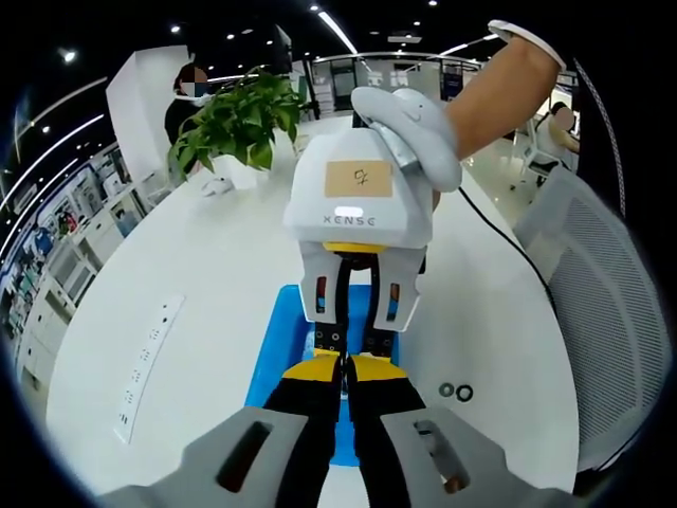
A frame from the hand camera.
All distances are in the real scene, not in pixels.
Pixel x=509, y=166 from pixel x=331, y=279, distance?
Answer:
342.6 cm
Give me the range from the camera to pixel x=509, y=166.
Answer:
231.3 cm
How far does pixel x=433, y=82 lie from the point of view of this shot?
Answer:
407.1 cm
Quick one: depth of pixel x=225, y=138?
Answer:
41.2 cm
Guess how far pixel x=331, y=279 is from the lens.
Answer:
15.6 cm
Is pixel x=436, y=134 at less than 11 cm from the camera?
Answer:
Yes
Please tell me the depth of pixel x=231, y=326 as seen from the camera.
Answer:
26.0 cm
